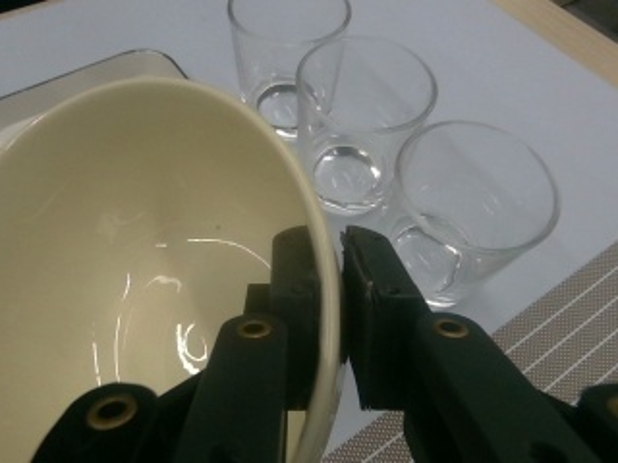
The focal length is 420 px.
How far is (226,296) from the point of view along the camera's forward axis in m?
0.156

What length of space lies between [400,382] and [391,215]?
13.1 cm

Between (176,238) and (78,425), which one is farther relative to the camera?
(176,238)

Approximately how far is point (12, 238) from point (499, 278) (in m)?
0.251

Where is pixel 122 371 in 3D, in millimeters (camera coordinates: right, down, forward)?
(-70, 53, 154)

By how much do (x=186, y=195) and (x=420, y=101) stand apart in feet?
0.472

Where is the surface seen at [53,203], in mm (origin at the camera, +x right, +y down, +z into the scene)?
(-88, -10, 139)

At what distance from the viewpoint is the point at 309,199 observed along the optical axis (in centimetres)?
8.9

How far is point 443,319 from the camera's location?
0.242 feet

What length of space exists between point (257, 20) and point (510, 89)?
0.702ft

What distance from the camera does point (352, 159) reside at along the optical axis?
0.222 m

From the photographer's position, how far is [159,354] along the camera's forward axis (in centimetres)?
15.6

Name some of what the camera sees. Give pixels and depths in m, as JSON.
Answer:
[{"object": "bowl", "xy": [111, 290], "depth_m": 0.160}]

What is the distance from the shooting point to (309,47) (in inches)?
9.20

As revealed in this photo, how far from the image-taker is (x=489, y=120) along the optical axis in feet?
1.083

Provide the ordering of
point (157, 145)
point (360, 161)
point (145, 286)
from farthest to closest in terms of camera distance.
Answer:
point (360, 161) → point (145, 286) → point (157, 145)

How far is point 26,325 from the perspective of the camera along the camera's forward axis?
142 millimetres

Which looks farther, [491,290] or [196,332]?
[491,290]
